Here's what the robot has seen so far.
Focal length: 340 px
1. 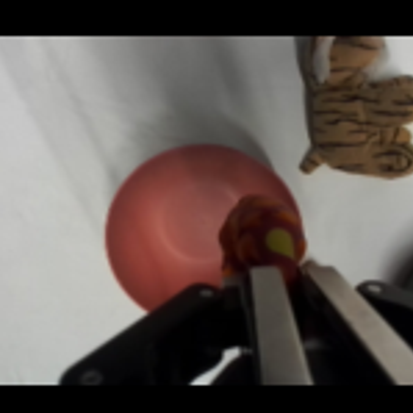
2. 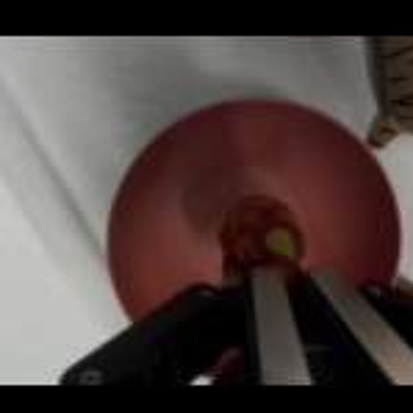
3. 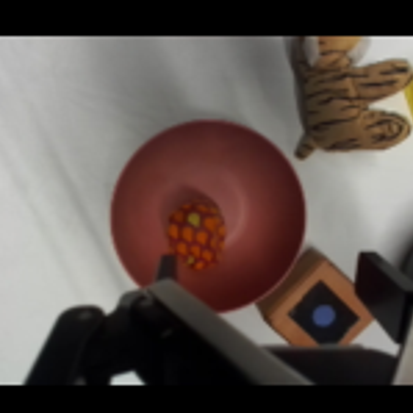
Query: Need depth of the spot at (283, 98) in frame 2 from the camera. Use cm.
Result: 24.4
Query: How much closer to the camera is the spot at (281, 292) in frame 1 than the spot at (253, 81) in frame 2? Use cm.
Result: 14.0
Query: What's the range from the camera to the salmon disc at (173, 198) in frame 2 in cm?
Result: 24.4
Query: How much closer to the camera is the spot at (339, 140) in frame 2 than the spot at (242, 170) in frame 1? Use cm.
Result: 11.3
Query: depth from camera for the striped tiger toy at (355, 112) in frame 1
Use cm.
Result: 26.8
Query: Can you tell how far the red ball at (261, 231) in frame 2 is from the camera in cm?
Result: 14.2
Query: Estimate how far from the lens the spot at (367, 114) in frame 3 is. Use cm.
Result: 29.2
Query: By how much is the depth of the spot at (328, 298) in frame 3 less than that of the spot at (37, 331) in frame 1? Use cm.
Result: 5.2
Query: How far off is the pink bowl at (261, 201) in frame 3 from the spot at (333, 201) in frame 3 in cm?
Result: 8.1
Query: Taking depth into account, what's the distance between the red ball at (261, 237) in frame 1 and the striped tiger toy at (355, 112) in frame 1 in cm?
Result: 18.3
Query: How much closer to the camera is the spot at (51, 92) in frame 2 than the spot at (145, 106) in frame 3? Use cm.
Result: 9.8
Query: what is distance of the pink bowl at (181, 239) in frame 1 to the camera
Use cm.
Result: 35.4
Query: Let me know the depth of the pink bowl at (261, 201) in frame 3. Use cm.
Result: 34.6
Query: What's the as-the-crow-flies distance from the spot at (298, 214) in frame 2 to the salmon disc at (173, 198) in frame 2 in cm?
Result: 9.5
